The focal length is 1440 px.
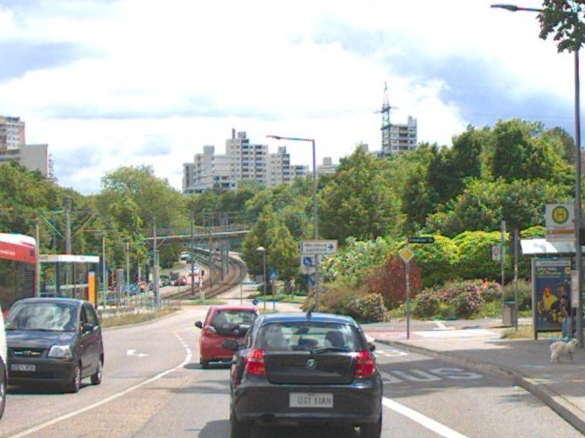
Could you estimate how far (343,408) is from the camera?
15.3 metres

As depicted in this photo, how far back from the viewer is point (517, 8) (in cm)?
3562

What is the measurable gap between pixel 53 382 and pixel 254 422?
984 cm

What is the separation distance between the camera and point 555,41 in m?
34.4

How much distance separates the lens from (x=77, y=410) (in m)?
21.3

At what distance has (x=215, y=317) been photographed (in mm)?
33697

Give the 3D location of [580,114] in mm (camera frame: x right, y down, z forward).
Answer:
(7212, -2511, 35839)

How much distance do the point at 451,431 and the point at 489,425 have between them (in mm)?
673

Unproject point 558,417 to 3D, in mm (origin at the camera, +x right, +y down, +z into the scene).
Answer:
(3521, 2507, 18787)

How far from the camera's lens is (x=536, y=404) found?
68.9 ft

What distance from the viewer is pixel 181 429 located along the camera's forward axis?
18.5 metres

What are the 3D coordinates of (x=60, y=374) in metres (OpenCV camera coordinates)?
(-3.88, 2.50, 24.59)

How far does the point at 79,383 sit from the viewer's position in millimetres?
24911

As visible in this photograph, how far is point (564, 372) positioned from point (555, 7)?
10.9 meters

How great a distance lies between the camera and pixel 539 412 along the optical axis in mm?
19747

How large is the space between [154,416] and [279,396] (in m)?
5.33
